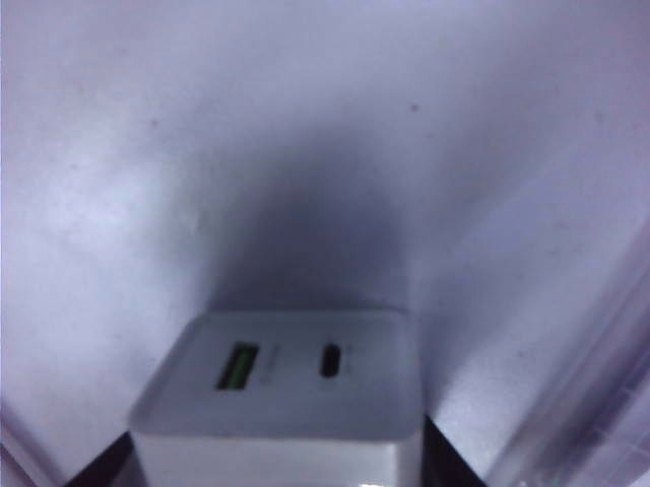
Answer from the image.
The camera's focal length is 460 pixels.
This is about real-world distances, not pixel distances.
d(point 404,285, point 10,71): 8.1 cm
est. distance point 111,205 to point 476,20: 7.2 cm
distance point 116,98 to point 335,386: 6.1 cm
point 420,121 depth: 7.7 cm
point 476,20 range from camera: 7.1 cm
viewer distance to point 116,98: 8.1 cm
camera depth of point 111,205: 9.0 cm
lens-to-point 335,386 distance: 7.2 cm
